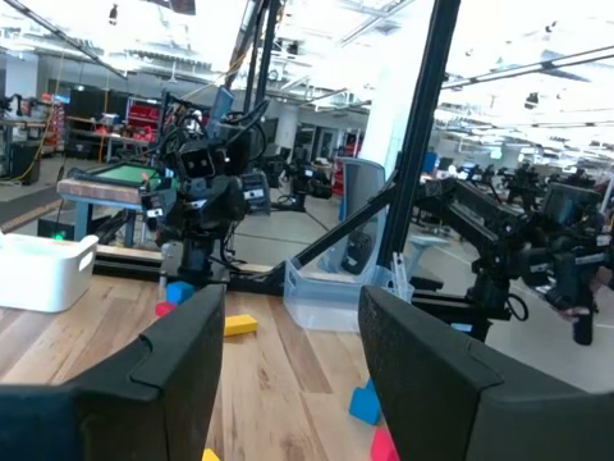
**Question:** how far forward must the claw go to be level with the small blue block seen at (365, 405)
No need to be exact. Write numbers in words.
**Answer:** two hundred fifty-three millimetres

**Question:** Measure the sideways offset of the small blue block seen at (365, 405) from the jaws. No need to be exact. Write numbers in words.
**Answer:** right by ninety-nine millimetres

